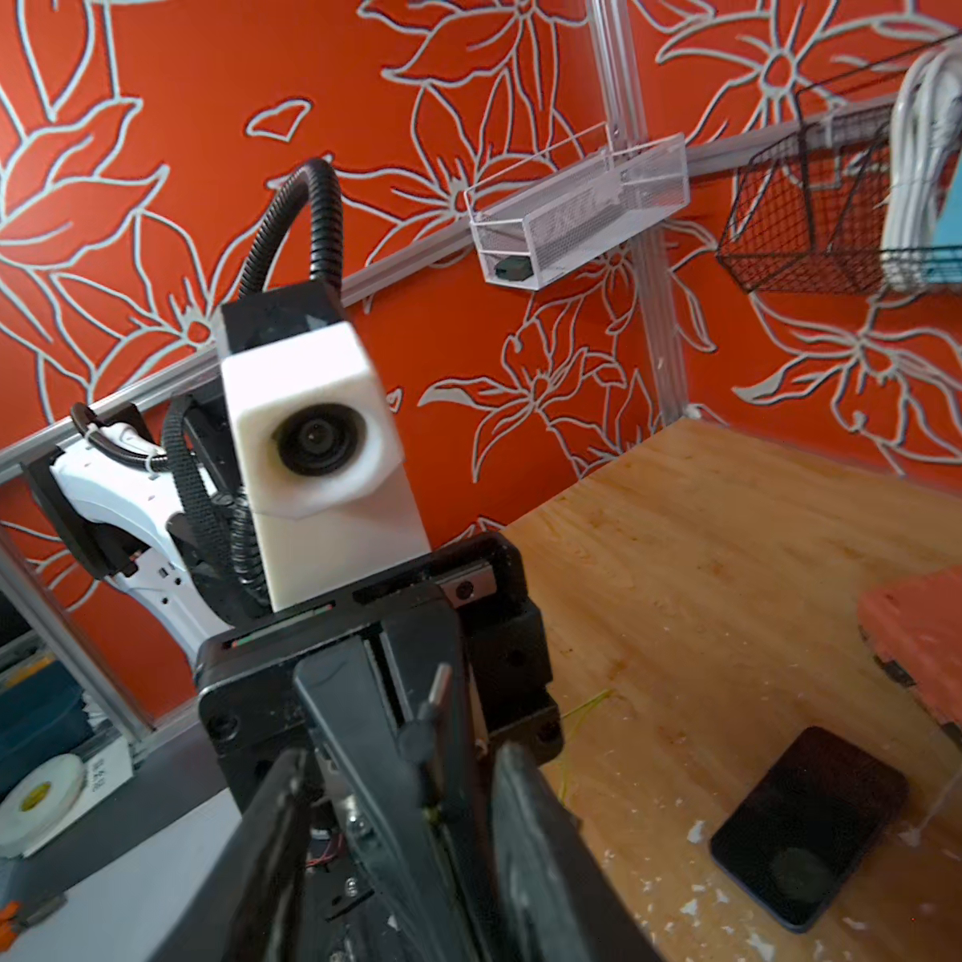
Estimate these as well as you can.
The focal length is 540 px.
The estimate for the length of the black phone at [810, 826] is 14.7 centimeters.
